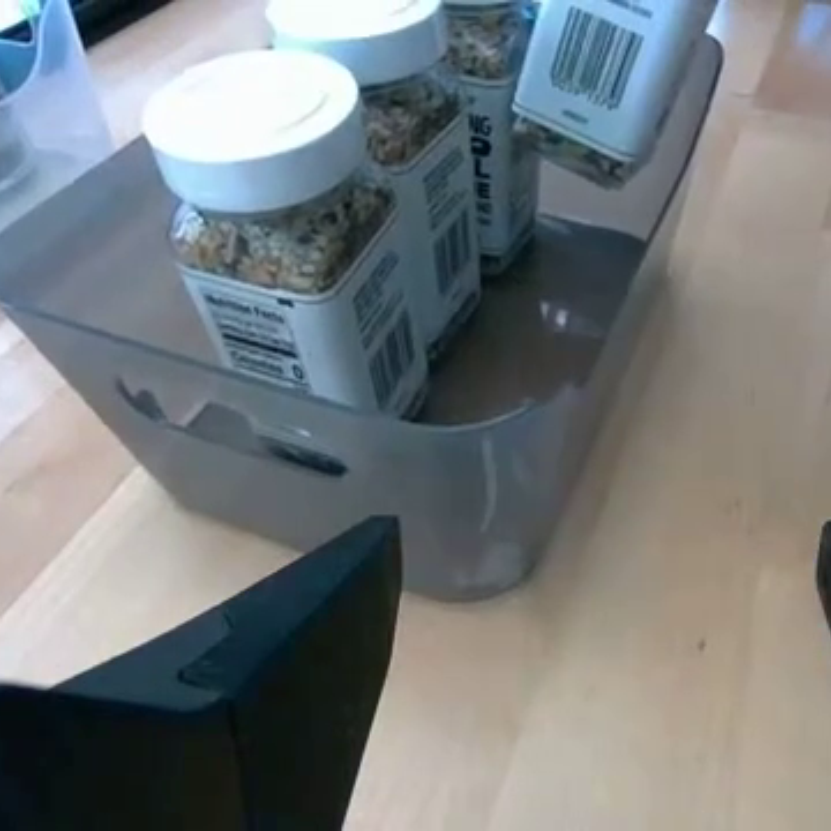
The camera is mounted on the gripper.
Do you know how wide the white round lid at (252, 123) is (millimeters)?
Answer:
From the image, the width of the white round lid at (252, 123) is estimated at 42 millimeters.
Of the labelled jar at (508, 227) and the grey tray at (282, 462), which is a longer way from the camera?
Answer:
For the labelled jar at (508, 227) versus the grey tray at (282, 462), the deeper object is the labelled jar.
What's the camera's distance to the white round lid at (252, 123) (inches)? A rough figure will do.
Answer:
Relative to the camera, the white round lid at (252, 123) sits at a depth of 6 inches.
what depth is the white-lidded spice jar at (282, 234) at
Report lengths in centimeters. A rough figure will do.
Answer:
Seen from the camera, the white-lidded spice jar at (282, 234) lies at a depth of 16 centimeters.
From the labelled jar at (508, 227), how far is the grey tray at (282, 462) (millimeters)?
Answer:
Measured point to point, the labelled jar at (508, 227) and the grey tray at (282, 462) are 135 millimeters apart.
